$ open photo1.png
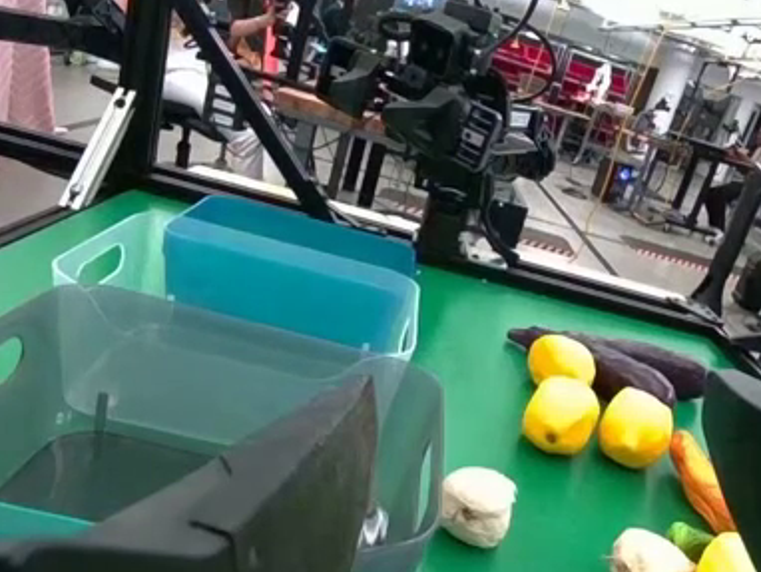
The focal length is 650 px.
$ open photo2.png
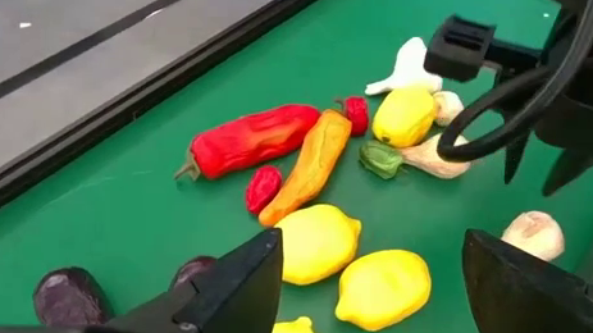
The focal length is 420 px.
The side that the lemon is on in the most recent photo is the right.
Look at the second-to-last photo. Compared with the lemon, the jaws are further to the left in the image.
